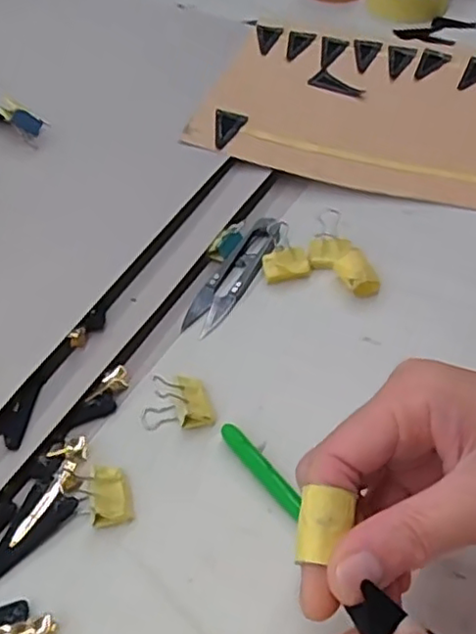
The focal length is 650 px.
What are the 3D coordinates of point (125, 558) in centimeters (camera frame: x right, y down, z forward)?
(-4.9, 10.6, 28.1)

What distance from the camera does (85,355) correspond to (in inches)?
13.75

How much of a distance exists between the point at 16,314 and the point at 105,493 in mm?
121

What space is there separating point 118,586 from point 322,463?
0.118m

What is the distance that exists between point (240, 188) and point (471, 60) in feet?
0.827

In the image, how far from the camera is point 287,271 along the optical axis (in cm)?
39.3

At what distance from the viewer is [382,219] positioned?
1.432ft

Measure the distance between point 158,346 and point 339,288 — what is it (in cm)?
11.5

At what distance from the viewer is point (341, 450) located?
0.702ft

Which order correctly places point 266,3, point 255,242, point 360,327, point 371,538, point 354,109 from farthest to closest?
point 266,3 → point 354,109 → point 255,242 → point 360,327 → point 371,538

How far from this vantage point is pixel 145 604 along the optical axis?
268mm

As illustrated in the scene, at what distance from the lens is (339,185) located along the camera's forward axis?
0.456 metres

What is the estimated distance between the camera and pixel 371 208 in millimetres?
444

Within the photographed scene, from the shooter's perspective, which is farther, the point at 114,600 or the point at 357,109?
the point at 357,109

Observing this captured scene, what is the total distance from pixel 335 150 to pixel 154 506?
0.966 feet

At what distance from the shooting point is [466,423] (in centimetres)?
21.5

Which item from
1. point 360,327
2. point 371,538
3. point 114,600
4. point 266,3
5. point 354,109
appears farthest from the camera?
point 266,3

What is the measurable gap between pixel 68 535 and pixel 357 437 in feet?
0.485

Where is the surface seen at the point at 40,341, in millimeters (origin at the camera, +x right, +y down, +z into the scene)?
(-104, 13, 341)

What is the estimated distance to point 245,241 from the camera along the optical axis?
0.417 meters

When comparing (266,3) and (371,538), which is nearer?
(371,538)

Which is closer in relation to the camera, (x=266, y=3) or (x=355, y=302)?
(x=355, y=302)

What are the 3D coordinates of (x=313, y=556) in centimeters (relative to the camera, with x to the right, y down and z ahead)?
(2.4, 7.5, 20.1)
